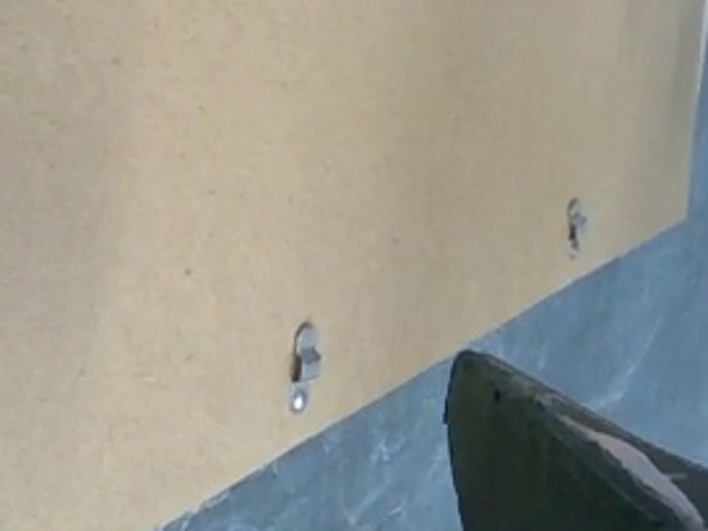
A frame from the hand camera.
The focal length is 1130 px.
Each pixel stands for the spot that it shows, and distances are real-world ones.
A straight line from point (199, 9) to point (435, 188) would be 0.117 metres long.
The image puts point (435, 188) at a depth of 0.324 metres.
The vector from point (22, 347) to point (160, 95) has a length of 0.057 metres.
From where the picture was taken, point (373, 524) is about 0.386 metres away.
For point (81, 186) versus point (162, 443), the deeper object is point (162, 443).
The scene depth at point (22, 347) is 0.198 metres.
